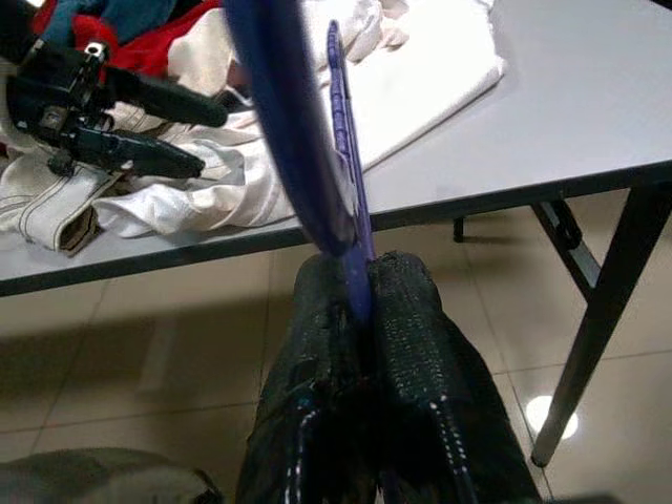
From the camera, the surface at (184, 45) is more distant than the surface at (18, 285) by 11 cm.
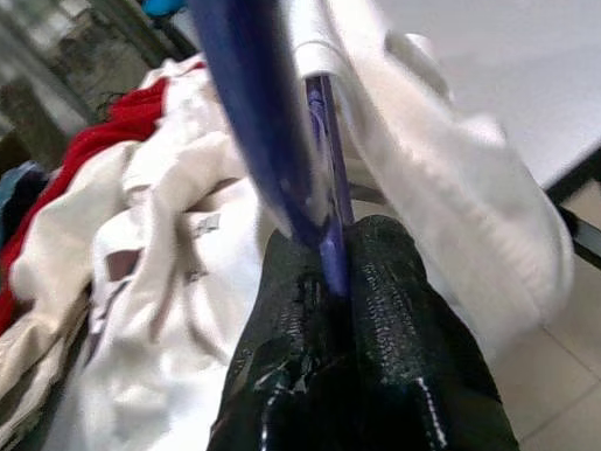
From the camera, the surface at (134, 125) is more distant than the surface at (218, 220) by 21 cm.
